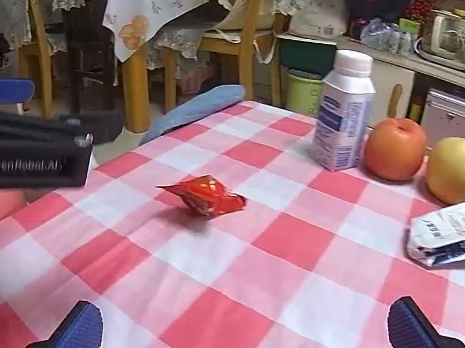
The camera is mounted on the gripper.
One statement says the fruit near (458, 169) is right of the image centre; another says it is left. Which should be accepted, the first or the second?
the first
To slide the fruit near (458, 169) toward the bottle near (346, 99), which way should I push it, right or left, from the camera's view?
left
